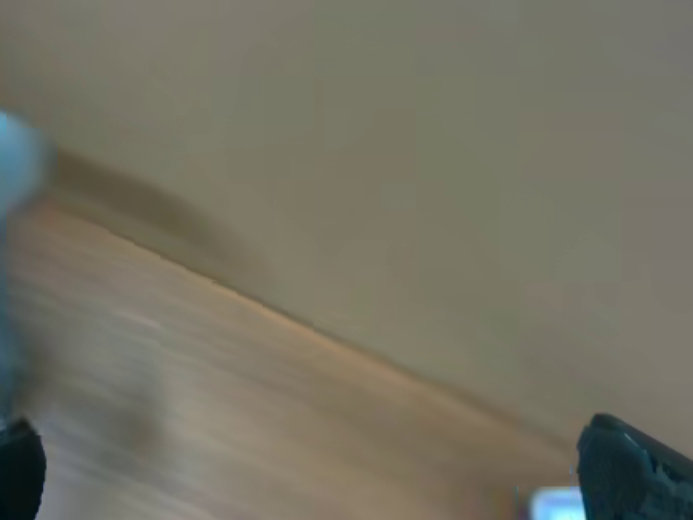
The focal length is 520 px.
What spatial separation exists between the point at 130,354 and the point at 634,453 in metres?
0.553

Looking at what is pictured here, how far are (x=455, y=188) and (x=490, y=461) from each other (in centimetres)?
31.6

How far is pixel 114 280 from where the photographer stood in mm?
610

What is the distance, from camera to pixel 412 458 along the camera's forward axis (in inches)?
21.81

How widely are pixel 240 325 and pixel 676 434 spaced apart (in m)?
0.477

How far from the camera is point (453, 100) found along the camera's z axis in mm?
398

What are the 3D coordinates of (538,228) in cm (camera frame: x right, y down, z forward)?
(15.9, -2.7, 44.3)

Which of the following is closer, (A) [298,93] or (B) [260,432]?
(A) [298,93]

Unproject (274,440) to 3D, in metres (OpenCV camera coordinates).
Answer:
(-0.074, 0.186, 0.529)

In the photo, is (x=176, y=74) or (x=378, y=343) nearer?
(x=176, y=74)

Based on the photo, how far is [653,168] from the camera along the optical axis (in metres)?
0.383

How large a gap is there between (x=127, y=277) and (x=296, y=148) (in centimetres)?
29.3

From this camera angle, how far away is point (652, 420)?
0.543 metres

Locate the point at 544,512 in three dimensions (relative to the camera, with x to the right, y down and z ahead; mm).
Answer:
(175, 224, 466)

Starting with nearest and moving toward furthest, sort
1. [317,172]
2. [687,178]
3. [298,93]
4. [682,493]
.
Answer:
[682,493]
[687,178]
[298,93]
[317,172]

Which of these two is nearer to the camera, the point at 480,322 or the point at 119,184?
the point at 480,322

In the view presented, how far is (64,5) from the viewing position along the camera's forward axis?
17.91 inches

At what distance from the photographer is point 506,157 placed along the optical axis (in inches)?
16.27

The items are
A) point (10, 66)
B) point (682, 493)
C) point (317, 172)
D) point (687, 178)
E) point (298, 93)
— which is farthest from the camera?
point (10, 66)

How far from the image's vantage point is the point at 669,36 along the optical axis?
32.9 centimetres

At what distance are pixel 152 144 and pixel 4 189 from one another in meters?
0.220

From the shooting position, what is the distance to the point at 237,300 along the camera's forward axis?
0.637 metres

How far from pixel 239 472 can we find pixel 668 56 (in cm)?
48.1
